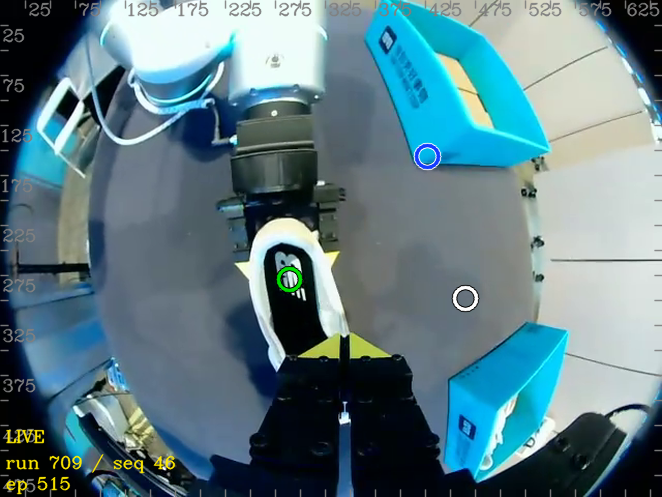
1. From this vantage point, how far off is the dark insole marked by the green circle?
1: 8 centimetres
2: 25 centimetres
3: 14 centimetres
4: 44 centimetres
2
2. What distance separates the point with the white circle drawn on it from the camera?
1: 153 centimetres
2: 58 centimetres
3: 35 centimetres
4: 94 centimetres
3
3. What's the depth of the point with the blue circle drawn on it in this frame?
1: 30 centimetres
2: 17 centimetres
1
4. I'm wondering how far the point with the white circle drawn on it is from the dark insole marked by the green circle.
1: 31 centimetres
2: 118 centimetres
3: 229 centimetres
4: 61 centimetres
1
